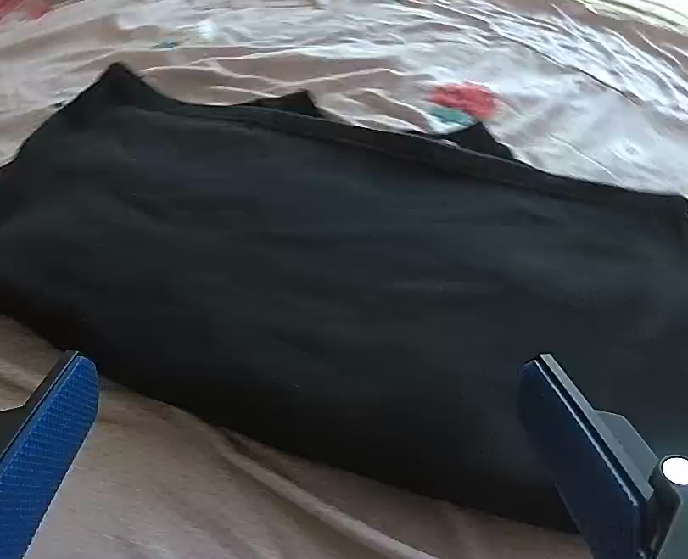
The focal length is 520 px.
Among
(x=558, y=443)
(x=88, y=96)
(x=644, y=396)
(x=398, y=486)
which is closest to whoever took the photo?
(x=558, y=443)

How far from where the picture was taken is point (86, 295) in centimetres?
20.8

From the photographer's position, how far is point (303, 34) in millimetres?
483

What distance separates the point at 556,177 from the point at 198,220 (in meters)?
0.214

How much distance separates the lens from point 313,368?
0.201 metres

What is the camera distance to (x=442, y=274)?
24.9 cm

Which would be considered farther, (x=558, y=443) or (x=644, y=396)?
(x=644, y=396)

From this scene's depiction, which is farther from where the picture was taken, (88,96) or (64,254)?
(88,96)

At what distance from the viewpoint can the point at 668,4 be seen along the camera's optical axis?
2.525ft

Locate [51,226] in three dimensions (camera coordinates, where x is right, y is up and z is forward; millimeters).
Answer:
(-149, 24, 236)

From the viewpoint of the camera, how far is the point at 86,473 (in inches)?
6.85

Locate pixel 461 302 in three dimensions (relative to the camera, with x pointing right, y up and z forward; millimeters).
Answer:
(54, -11, 235)

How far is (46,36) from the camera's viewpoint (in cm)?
46.5

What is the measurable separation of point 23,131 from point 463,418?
0.381 meters

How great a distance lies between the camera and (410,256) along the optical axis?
257 mm

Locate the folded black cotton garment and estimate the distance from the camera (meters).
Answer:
(314, 269), 0.245 meters

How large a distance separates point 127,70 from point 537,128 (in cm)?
32.0

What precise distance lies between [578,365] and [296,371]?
0.123 metres
